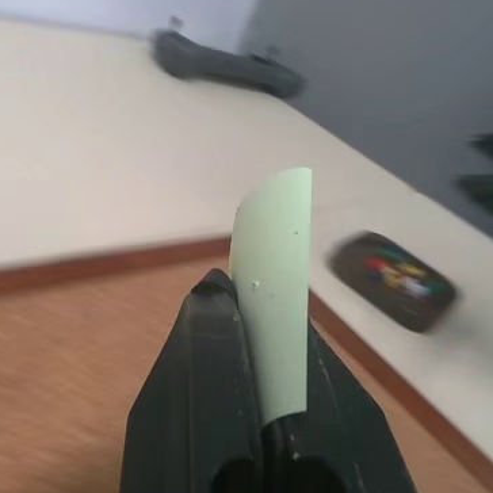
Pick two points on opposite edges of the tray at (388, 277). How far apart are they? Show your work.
Actual size ≈ 9.2 cm
Edge pixels: (340, 245), (443, 315)
Apparent size = √((443 − 340)² + (315 − 245)²) = 125 px
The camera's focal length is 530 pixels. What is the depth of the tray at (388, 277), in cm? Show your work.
Distance = focal length × actual size / apparent size = 530 × 9.2 / 125 = 39.0 cm
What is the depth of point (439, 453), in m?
0.264
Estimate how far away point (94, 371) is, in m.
0.229
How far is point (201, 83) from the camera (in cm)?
71.7
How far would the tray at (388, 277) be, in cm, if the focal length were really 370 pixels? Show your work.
Distance = focal length × actual size / apparent size = 370 × 9.2 / 125 = 27.2 cm
